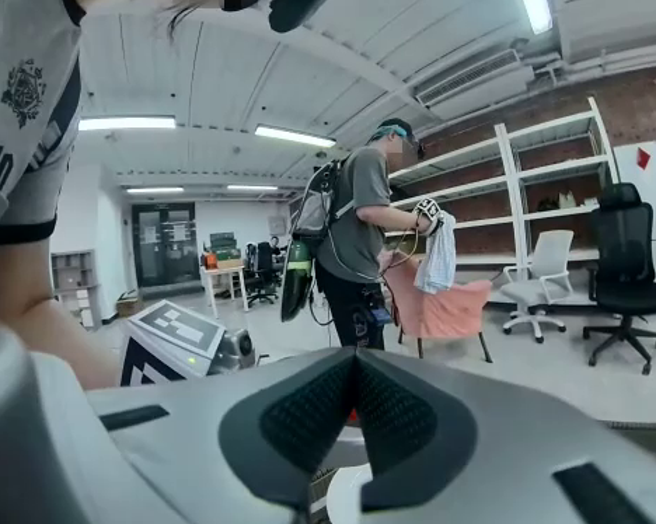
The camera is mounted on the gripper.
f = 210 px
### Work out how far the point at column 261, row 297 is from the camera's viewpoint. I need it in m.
About 3.660 meters from the camera.

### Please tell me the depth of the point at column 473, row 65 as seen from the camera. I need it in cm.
I'd estimate 119.6 centimeters.

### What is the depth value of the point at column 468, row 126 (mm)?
Its depth is about 1937 millimeters.

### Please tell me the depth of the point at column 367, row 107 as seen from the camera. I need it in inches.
The camera is 88.4 inches from the point at column 367, row 107.

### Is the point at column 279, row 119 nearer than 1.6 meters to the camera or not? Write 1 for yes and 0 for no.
0

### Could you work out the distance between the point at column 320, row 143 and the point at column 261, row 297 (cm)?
Roughly 265.2 centimeters.

